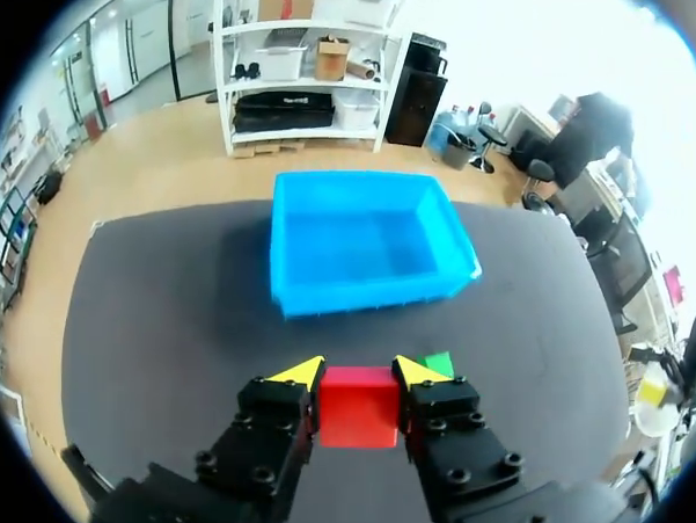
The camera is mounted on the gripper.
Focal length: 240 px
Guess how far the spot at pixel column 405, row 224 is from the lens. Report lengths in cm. ~36.3cm
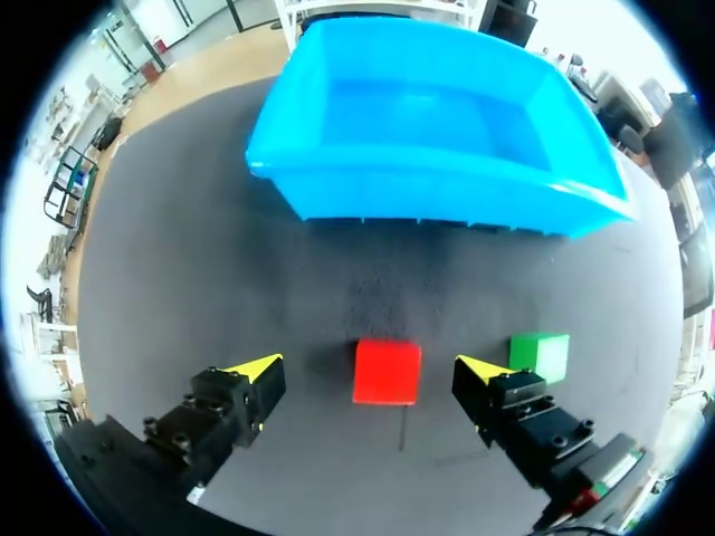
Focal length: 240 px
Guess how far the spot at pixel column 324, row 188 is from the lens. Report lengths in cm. ~10.2cm
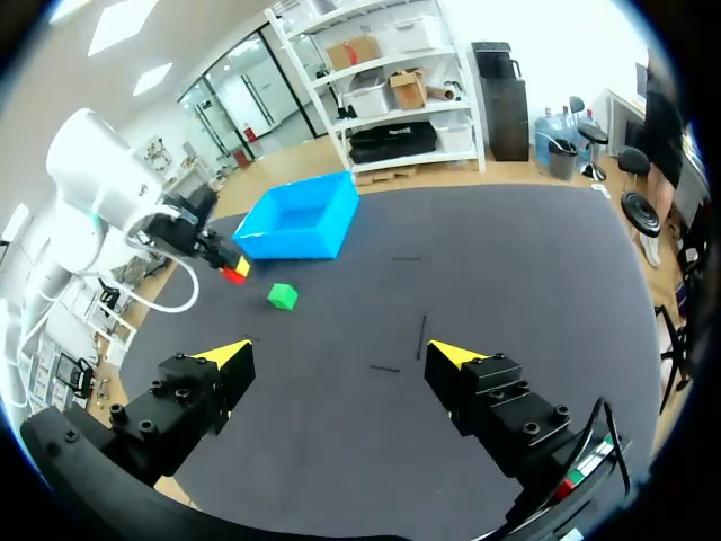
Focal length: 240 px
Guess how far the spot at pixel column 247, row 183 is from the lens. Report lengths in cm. ~327.7cm
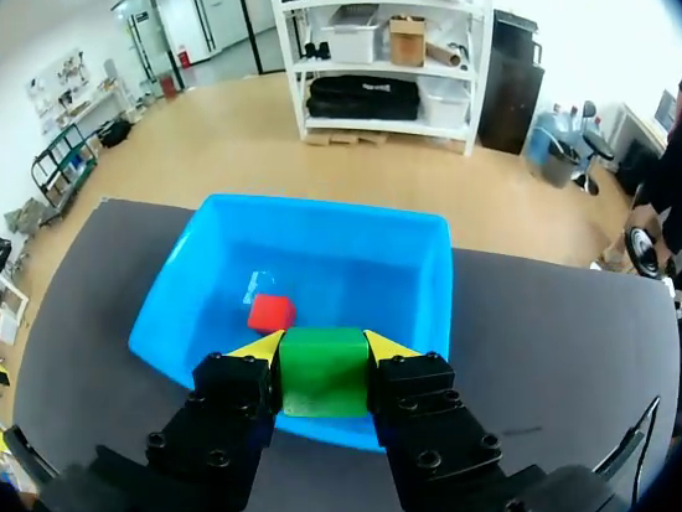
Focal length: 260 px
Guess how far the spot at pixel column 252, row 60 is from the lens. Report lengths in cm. ~255.7cm
